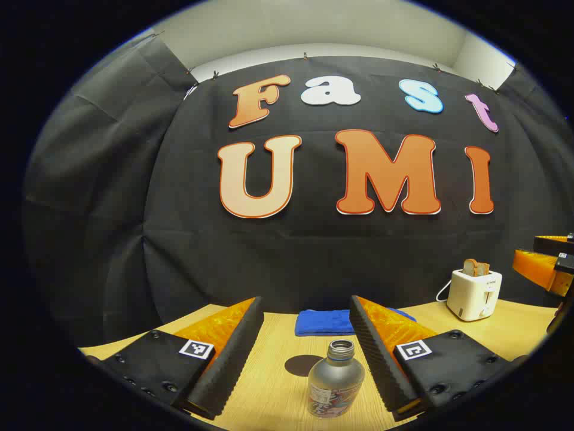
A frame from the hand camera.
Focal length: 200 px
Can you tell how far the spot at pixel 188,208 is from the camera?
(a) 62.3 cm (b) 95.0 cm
a
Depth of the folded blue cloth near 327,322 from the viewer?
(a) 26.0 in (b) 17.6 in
b
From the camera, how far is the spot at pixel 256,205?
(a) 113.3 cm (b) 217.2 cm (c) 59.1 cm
c
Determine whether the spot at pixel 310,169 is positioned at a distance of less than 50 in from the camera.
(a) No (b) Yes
b
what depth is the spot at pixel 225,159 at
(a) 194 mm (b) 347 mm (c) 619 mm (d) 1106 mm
c
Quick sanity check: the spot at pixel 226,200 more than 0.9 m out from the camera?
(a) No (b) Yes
a
